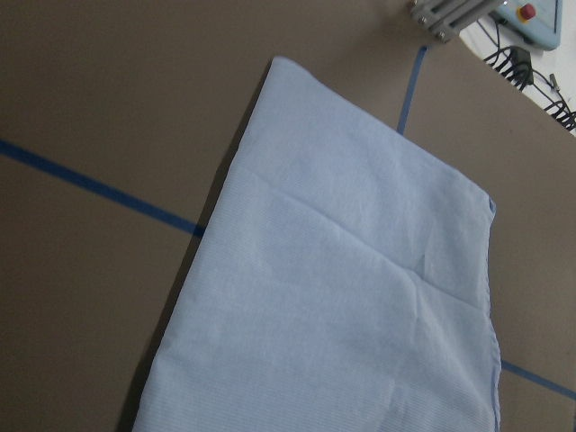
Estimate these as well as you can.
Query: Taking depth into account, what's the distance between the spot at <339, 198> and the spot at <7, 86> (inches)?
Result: Roughly 11.5 inches
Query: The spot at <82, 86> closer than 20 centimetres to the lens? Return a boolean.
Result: False
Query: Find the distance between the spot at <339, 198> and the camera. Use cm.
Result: Roughly 42.1 centimetres
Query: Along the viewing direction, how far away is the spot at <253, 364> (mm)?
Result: Roughly 351 millimetres
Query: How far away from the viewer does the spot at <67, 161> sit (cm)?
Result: Roughly 31.6 centimetres
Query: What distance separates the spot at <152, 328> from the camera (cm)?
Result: Roughly 32.4 centimetres
